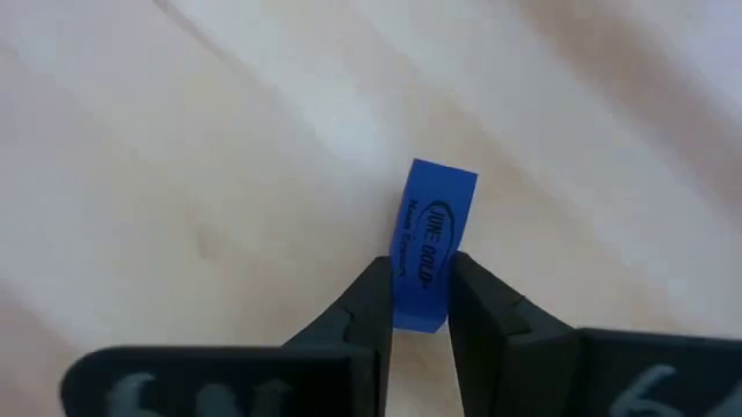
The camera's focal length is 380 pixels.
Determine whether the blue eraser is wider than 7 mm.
Yes
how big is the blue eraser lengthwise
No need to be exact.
47 mm
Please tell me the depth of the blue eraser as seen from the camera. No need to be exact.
105 mm
